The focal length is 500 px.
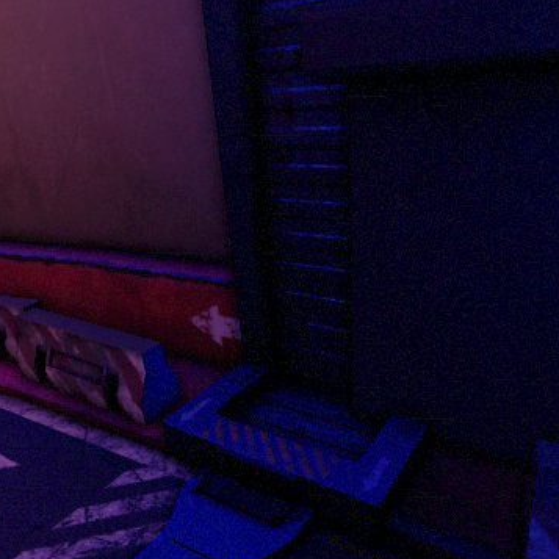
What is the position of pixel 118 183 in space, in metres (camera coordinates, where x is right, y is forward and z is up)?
(-2.35, 7.63, 1.36)

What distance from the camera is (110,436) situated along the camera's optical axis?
19.1 ft

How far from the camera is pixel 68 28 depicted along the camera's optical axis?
23.4 feet

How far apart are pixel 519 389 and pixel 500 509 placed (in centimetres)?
105

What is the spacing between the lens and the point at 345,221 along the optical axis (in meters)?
5.18

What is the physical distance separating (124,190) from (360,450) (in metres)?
5.08

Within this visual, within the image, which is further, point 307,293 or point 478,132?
point 307,293

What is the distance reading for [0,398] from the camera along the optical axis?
6840 mm

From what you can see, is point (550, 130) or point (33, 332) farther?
point (33, 332)

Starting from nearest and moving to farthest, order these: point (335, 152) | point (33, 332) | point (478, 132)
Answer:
point (478, 132), point (335, 152), point (33, 332)

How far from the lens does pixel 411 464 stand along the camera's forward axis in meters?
4.47

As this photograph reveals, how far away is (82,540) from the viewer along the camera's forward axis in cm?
438

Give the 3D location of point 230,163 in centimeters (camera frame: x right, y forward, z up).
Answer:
(-50, 550, 120)

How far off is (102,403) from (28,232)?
420cm

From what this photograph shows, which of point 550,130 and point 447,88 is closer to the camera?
point 550,130

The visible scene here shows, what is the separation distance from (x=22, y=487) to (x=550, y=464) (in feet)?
16.3

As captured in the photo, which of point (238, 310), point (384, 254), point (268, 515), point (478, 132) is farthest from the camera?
point (238, 310)

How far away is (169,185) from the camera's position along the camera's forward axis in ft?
23.3

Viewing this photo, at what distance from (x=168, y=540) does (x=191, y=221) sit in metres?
4.24

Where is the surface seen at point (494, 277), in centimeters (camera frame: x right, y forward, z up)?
(180, 414, 0)

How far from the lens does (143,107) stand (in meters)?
6.91

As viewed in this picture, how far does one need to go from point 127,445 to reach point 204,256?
2.80 metres

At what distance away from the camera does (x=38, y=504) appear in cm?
486
